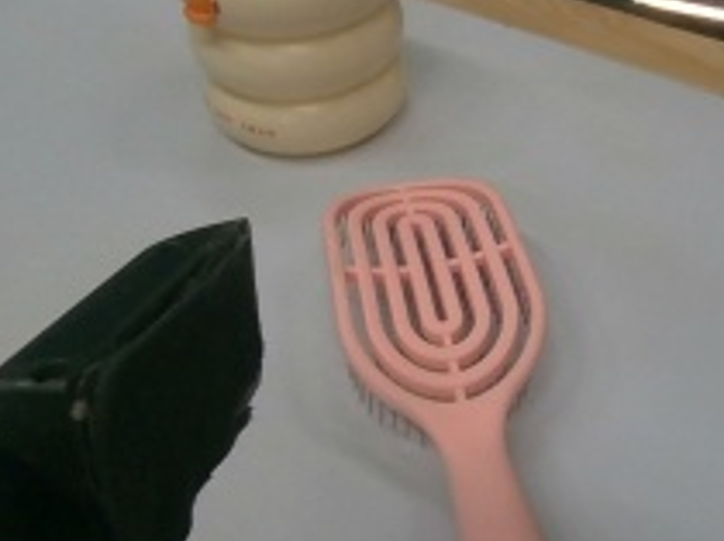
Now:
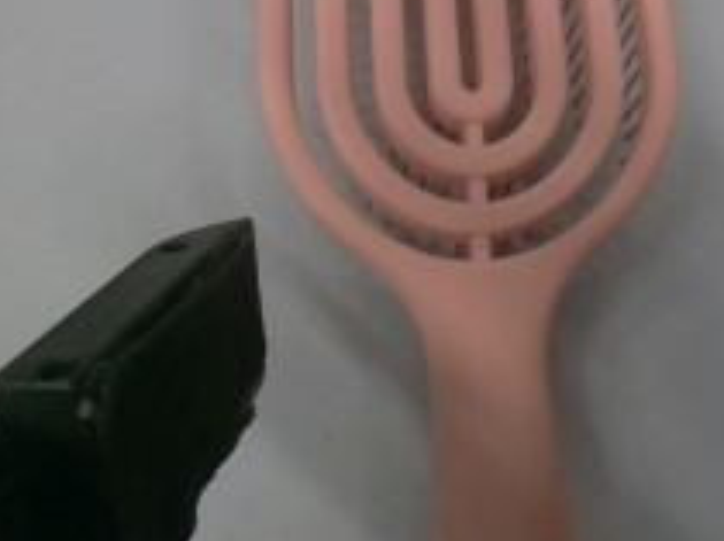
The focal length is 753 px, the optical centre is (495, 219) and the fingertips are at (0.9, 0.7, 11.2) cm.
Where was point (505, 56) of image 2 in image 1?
[457, 304]
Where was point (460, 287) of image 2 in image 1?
[452, 416]
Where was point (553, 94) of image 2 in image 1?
[483, 315]
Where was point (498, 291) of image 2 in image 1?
[474, 415]
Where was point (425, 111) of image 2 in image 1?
[420, 338]
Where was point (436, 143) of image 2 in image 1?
[428, 346]
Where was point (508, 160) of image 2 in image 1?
[467, 349]
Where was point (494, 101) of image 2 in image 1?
[455, 324]
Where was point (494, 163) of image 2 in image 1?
[460, 352]
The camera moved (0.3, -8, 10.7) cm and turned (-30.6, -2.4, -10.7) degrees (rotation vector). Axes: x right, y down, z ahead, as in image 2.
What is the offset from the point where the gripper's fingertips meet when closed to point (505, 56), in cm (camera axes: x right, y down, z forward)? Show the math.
Same point in image 1: (457, 304)
Lens distortion: small
With the camera's turn undone = (457, 304) rotated by (30.6, 2.4, 10.7) degrees = (511, -123)
Shift in y = -123 - 56 = -179 px
Pixels from centre = -123 - 219 = -342 px
Depth = (focal length * move down - pixels from centre * move ahead) / shift = (753 * (-8) - (-342) * 10.7) / (-179) = (-6024 - (-3659.4)) / (-179) = -2364.6 / (-179) = 13.2 cm
Right of the camera = (x - centre x) * depth / focal length = (505 - 495) * 13.2 / 753 = 0.2 cm
Down from the camera = (y - centre y) * depth / focal length = (56 - 219) * 13.2 / 753 = -2.9 cm
Offset = (right, down, depth) - fingertips = (0.2, -2.9, 13.2) - (0.9, 0.7, 11.2) = (-0.7, -3.6, 2.0) cm
Would closing now pinch that exact spot? no
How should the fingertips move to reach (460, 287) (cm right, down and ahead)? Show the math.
Same point in image 1: (452, 416)
Lens distortion: small
With the camera's turn undone = (452, 416) rotated by (30.6, 2.4, 10.7) degrees = (486, -2)
Shift in y = -2 - 287 = -289 px
Pixels from centre = -2 - 219 = -221 px
Depth = (focal length * move down - pixels from centre * move ahead) / shift = (753 * (-8) - (-221) * 10.7) / (-289) = (-6024 - (-2364.7)) / (-289) = -3659.3 / (-289) = 12.7 cm
Right of the camera = (x - centre x) * depth / focal length = (460 - 495) * 12.7 / 753 = -0.6 cm
Down from the camera = (y - centre y) * depth / focal length = (287 - 219) * 12.7 / 753 = 1.1 cm
Offset = (right, down, depth) - fingertips = (-0.6, 1.1, 12.7) - (0.9, 0.7, 11.2) = (-1.5, 0.4, 1.5) cm
Would closing now pinch that exact spot? maybe
